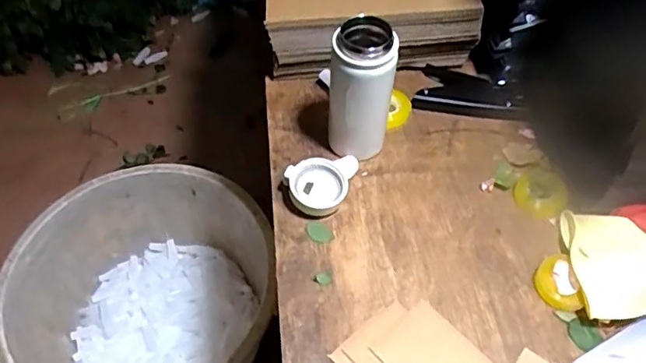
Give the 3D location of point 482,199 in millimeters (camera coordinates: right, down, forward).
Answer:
(191, 21, 654)

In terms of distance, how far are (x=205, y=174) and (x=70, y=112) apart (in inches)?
37.81

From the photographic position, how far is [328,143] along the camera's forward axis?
706 mm

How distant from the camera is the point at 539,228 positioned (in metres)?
0.62

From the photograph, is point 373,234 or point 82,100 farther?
point 82,100

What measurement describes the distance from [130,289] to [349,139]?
895 mm

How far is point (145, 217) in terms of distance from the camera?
126.7cm

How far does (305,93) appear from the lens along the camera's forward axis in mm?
751

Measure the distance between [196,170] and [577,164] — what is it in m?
0.78

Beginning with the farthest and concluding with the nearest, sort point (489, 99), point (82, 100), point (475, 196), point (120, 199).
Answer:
point (82, 100)
point (120, 199)
point (489, 99)
point (475, 196)

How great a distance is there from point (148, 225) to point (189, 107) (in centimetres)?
70.7

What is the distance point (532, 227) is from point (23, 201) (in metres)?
1.72

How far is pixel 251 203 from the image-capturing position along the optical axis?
1.21 m

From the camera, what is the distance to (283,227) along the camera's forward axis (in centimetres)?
62.8

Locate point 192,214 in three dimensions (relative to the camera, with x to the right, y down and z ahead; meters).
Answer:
(-0.301, 0.076, 1.260)

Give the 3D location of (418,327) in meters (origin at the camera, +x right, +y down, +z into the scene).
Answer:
(0.096, 0.148, 0.553)

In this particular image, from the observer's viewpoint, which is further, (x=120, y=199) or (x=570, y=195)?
(x=120, y=199)

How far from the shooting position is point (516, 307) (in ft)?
1.89

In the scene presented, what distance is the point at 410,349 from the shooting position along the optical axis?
544 millimetres

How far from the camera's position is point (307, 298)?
0.58m

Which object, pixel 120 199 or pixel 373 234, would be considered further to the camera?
pixel 120 199

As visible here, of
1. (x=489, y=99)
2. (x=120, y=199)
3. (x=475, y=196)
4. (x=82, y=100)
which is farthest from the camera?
(x=82, y=100)

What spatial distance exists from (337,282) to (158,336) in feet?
2.66
